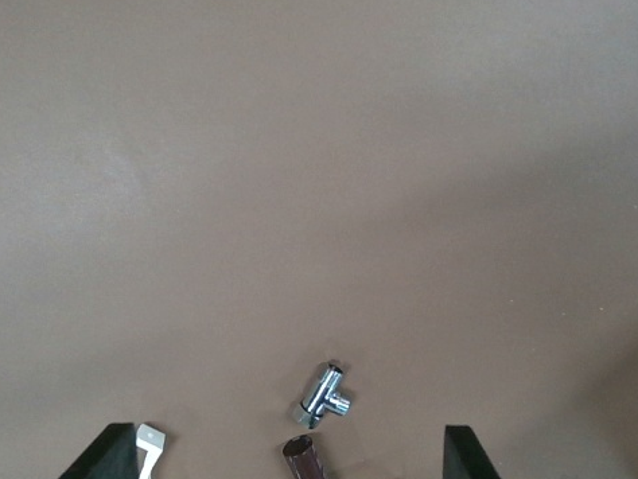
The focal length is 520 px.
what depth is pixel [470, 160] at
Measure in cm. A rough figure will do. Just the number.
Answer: 44
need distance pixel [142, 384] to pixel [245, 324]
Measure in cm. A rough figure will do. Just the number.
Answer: 11
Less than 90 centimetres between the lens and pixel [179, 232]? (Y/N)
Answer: Y
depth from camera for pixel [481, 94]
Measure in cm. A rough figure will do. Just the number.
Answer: 44
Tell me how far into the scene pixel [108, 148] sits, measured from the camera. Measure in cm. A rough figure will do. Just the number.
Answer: 43
